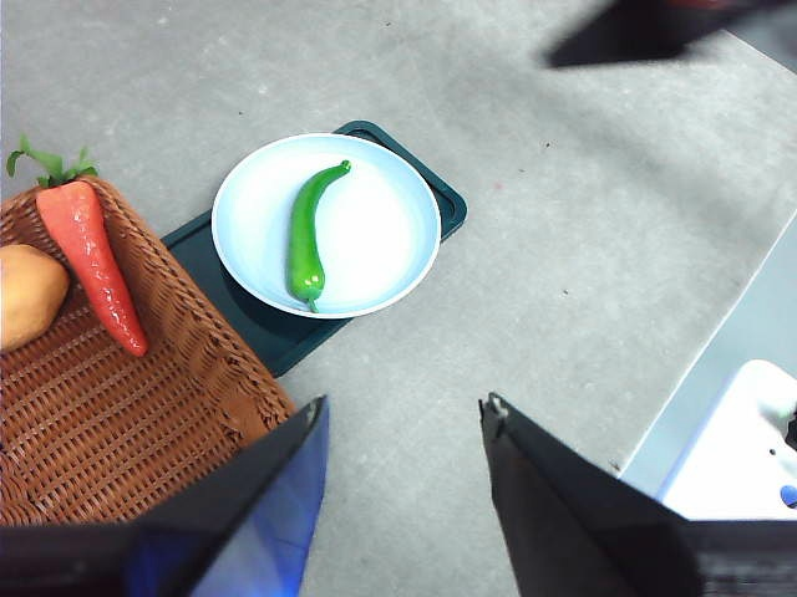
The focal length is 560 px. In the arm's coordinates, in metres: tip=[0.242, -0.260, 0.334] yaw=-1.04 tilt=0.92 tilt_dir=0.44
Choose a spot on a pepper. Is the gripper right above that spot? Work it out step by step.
Pepper: pixel (305, 270)
Where the gripper would land: (357, 583)
Gap right in the picture ≈ -0.053 m
Gap up in the picture ≈ 0.222 m
Picture right, in the arm's axes = (cos(yaw), sin(yaw)) = (cos(-1.04), sin(-1.04)) = (0.506, -0.862)
Picture up, in the arm's axes = (-sin(yaw), cos(yaw)) = (0.862, 0.506)
Move = gap right × picture right + gap up × picture up = -0.053 × (0.506, -0.862) + 0.222 × (0.862, 0.506) = (0.165, 0.158) m
Goal = tip + move = (0.242, -0.260) + (0.165, 0.158) = (0.407, -0.102) m
Distance to move = √(0.165² + 0.158²) = 0.228 m
Lined up (within 0.02 m)? 0.228 ≥ 0.02, so no
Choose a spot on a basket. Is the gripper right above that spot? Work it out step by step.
Basket: pixel (108, 429)
Where the gripper would land: (357, 583)
Gap right in the picture ≈ -0.180 m
Gap up in the picture ≈ 0.095 m
Picture right, in the arm's axes = (cos(yaw), sin(yaw)) = (cos(-1.04), sin(-1.04)) = (0.506, -0.862)
Picture up, in the arm's axes = (-sin(yaw), cos(yaw)) = (0.862, 0.506)
Move = gap right × picture right + gap up × picture up = -0.180 × (0.506, -0.862) + 0.095 × (0.862, 0.506) = (-0.009, 0.203) m
Goal = tip + move = (0.242, -0.260) + (-0.009, 0.203) = (0.233, -0.057) m
Distance to move = √((-0.009)² + 0.203²) = 0.203 m
Lined up (within 0.02 m)? 0.203 ≥ 0.02, so no
